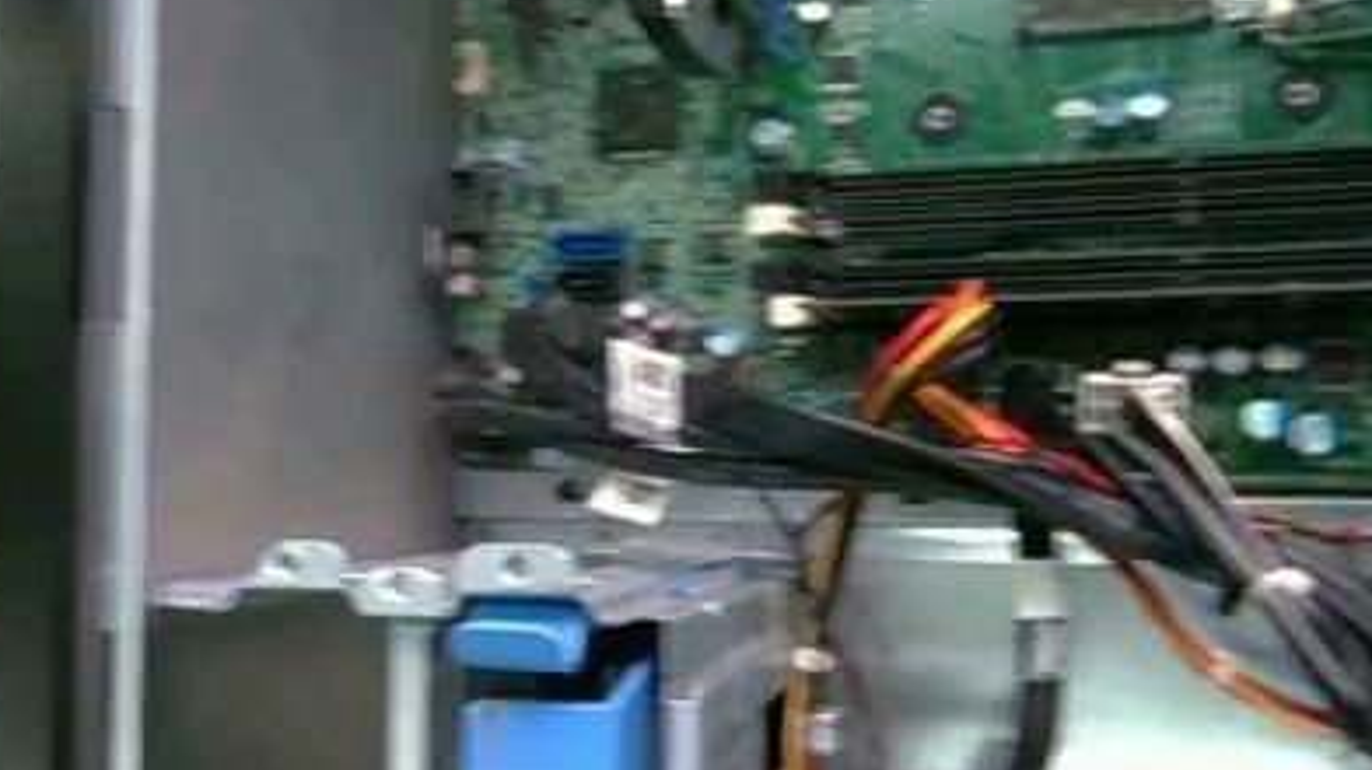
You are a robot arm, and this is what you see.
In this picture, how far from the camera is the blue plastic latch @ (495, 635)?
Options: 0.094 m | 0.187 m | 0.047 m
0.187 m
